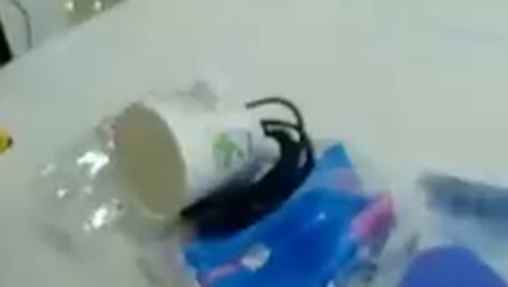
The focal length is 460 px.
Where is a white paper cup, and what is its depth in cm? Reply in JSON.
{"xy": [185, 146], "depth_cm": 25.2}
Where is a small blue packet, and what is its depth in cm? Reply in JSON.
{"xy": [248, 285], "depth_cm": 24.0}
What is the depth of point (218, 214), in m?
0.280
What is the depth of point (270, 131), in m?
0.317
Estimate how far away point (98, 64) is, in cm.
54.4
